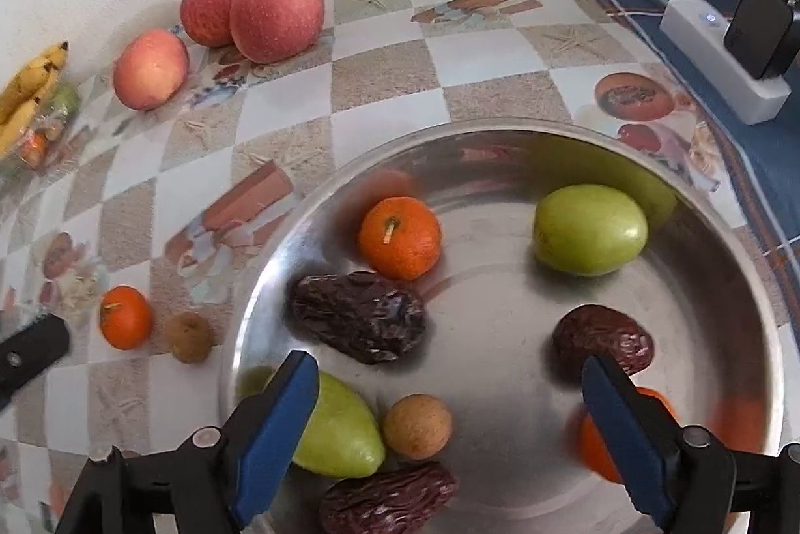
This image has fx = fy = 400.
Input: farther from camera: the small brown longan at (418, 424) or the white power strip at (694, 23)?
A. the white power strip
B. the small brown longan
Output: A. the white power strip
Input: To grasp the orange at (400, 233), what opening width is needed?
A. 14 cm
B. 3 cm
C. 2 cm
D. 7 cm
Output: B. 3 cm
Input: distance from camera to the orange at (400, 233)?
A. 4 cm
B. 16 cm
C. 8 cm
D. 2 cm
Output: B. 16 cm
